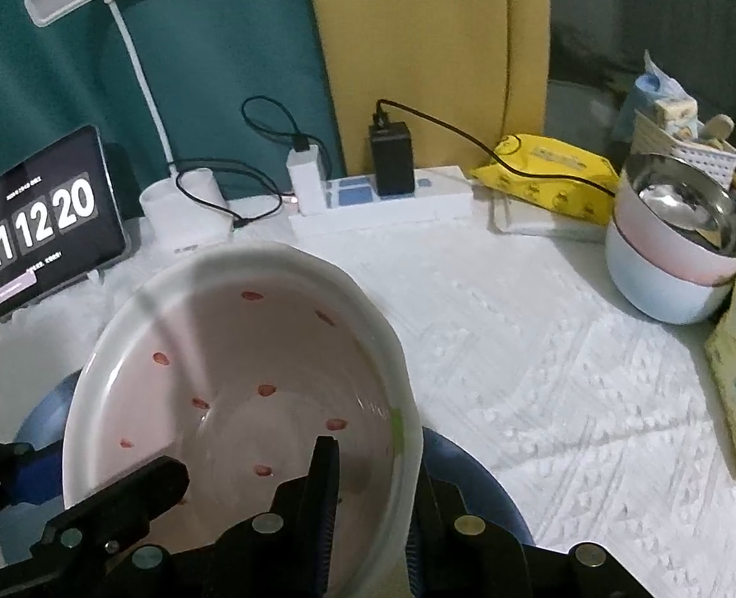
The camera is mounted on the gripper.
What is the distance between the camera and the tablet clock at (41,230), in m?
0.359
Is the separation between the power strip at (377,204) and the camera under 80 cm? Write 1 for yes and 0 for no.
1
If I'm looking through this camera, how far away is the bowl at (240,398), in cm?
14.1
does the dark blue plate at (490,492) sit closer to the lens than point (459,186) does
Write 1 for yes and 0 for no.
1
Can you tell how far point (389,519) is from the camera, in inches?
2.8
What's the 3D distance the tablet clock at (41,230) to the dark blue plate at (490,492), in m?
0.524
